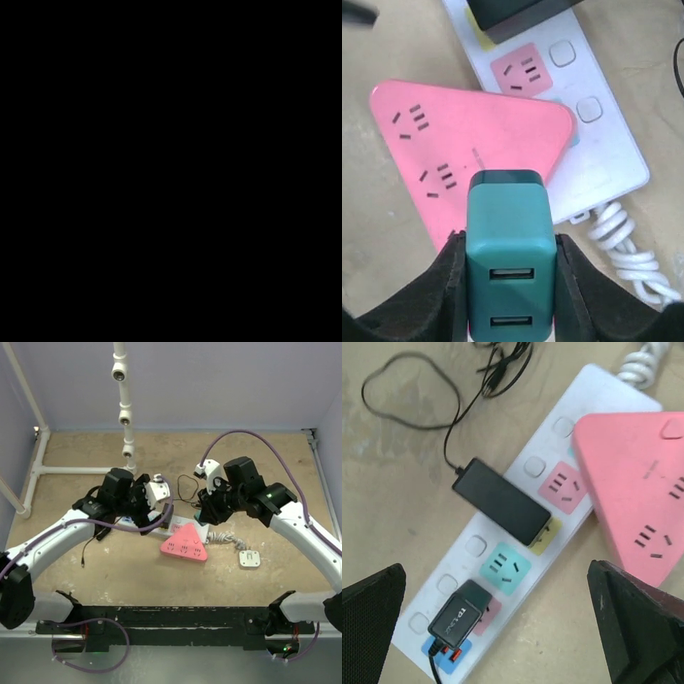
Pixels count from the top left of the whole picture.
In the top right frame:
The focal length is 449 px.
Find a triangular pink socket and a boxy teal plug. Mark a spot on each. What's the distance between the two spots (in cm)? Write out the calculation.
Triangular pink socket: at (472, 133), depth ≈ 28.1 cm
Boxy teal plug: at (511, 256), depth ≈ 10.8 cm
Difference across the image ≈ 4.7 cm
Depth difference = 28.1 - 10.8 = 17.3 cm
Distance = √(difference across the image² + depth difference²) = √(4.7² + 17.3²) = 17.9 cm
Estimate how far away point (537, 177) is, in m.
0.151
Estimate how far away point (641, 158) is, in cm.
29.8
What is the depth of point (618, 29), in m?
0.325
